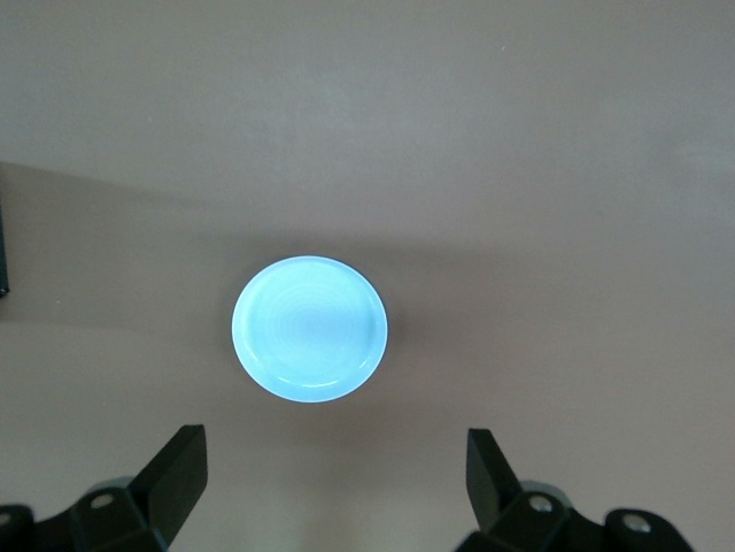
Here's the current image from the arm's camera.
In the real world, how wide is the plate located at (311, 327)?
7 inches.
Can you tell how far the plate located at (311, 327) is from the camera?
22 inches.
